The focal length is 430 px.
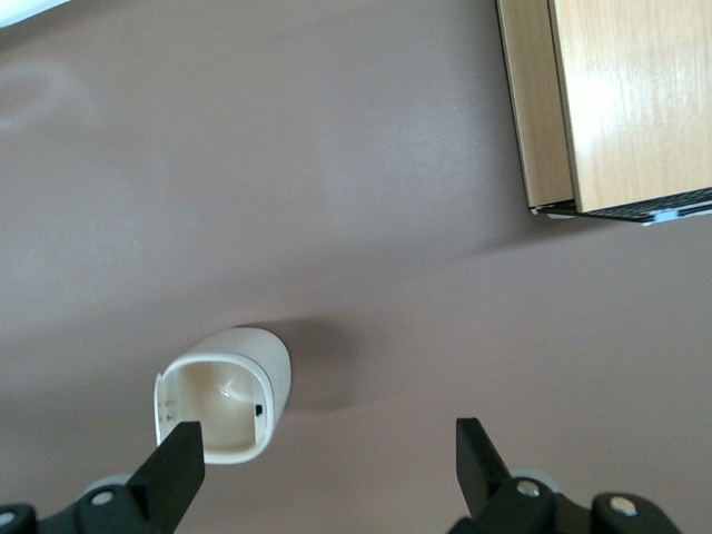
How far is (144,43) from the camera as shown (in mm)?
551

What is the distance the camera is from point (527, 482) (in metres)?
0.094

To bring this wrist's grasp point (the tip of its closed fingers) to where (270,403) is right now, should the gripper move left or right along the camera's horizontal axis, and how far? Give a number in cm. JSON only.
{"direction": "left", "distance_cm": 9.1}

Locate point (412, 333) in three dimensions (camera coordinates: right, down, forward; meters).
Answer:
(0.071, 0.090, 0.592)

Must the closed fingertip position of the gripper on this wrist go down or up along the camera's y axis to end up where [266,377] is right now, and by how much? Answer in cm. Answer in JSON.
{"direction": "down", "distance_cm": 7.0}

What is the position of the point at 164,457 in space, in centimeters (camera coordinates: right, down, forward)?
(-5.4, 5.2, 11.7)

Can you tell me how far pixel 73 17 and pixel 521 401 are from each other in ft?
2.585

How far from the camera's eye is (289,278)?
0.589m

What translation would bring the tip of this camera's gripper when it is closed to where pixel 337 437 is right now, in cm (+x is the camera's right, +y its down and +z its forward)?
(-2.4, 19.4, 46.7)

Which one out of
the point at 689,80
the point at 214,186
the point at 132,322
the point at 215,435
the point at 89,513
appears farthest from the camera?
the point at 132,322

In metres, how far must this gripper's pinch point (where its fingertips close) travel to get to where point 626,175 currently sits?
0.377

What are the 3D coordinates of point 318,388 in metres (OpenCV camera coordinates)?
(-0.060, 0.173, 0.612)

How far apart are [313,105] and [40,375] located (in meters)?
0.564

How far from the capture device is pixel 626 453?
601 mm

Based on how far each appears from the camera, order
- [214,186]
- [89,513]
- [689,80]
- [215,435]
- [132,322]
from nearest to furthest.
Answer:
[89,513] < [689,80] < [215,435] < [214,186] < [132,322]

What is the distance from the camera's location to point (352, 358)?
1.975ft

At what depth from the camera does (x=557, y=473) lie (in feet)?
2.008

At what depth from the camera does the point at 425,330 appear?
0.590m

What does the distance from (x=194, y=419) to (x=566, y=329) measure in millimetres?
496

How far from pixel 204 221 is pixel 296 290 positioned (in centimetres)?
15.7

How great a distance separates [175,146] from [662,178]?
0.561 metres

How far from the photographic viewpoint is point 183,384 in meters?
0.498

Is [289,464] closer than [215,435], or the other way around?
[215,435]

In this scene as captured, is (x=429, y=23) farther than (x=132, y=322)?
No

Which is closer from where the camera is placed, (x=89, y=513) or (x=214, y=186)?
(x=89, y=513)

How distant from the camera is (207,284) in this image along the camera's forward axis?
597 millimetres

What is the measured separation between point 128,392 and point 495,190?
0.596 meters
